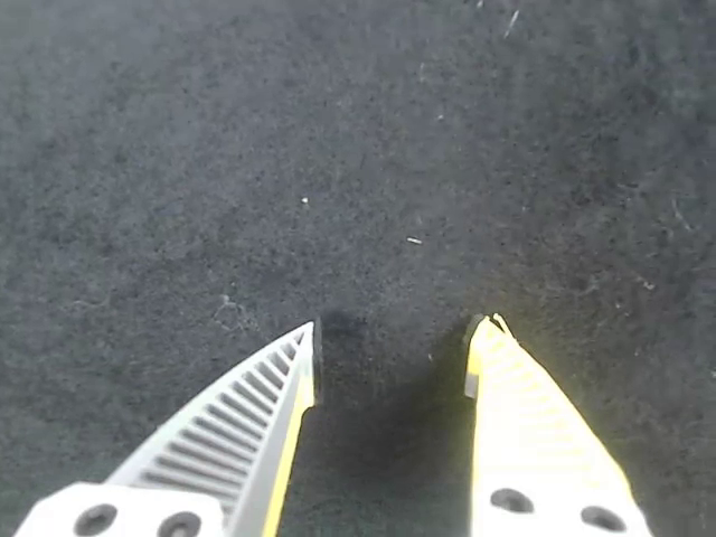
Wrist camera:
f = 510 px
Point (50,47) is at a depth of 106 millimetres.
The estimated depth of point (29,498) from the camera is 139 millimetres.
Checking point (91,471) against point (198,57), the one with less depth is point (198,57).
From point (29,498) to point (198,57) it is 125 millimetres.
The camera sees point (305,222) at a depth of 118 millimetres.
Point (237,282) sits 122 millimetres from the camera.
